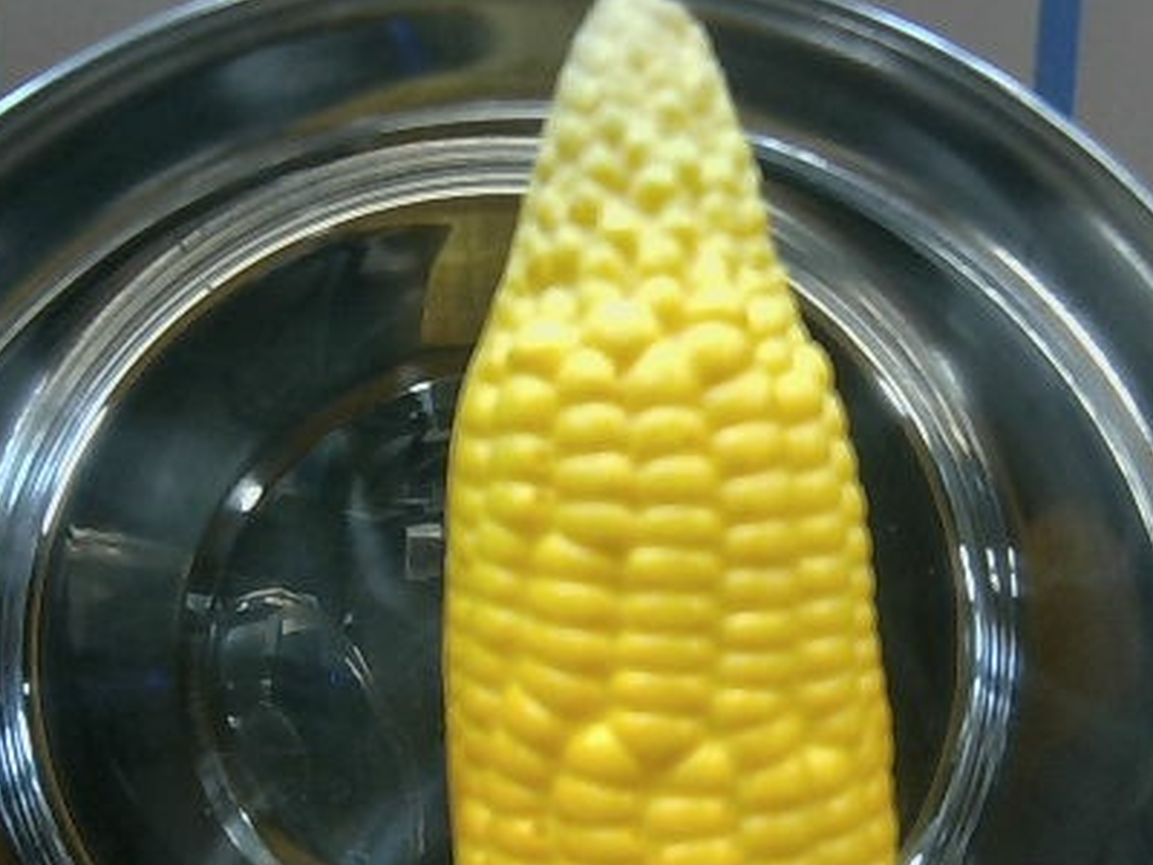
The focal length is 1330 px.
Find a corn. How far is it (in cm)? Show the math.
Pixel: (664, 687)
Edge pixels: (447, 627), (873, 602)
Span in the image = √((873 - 447)² + (627 - 602)²) = 427 px
Physical span ≈ 3.9 cm
Depth = focal length · physical span / span in the image = 1330 · 3.9 / 427 = 12.1 cm
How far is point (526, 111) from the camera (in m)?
0.180
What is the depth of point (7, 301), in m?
0.174
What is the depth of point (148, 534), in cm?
26.6
